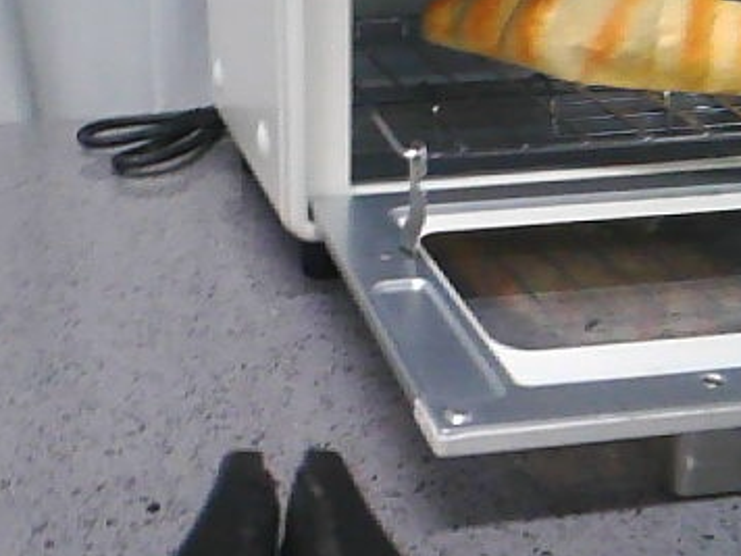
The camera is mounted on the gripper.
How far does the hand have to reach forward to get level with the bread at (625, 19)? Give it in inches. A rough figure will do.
Approx. 12 in.
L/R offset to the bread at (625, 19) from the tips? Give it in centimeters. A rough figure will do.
That's 14 cm to the right.
